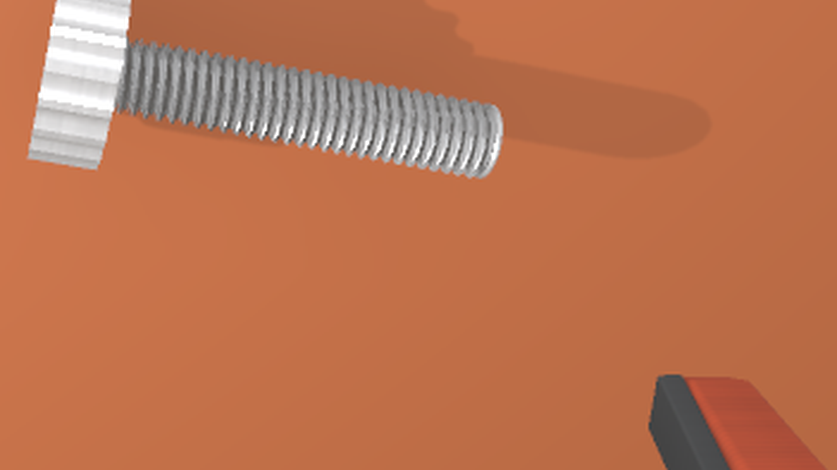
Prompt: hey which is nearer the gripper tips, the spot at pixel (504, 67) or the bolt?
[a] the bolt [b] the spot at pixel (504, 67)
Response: a

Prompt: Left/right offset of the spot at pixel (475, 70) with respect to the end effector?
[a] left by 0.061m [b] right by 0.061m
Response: b

